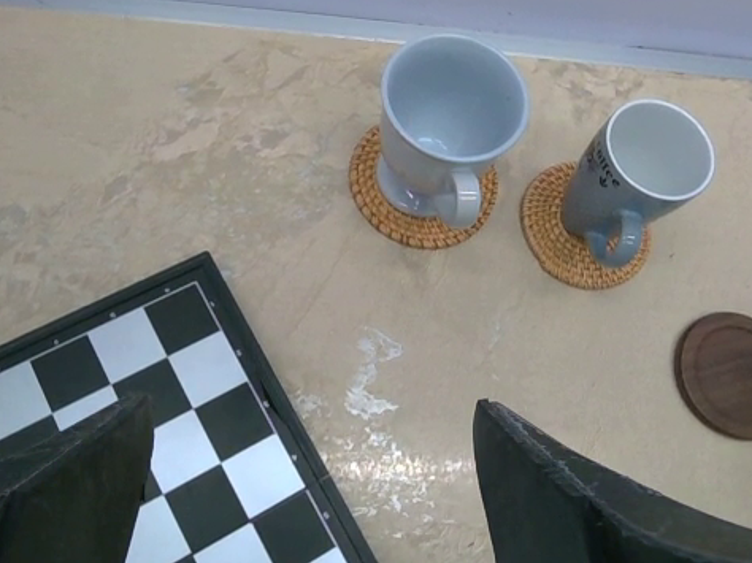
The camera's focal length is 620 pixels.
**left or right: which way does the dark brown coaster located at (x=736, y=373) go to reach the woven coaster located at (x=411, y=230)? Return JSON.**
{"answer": "left"}

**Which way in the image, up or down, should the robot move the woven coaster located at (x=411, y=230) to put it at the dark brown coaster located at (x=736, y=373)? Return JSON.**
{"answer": "down"}

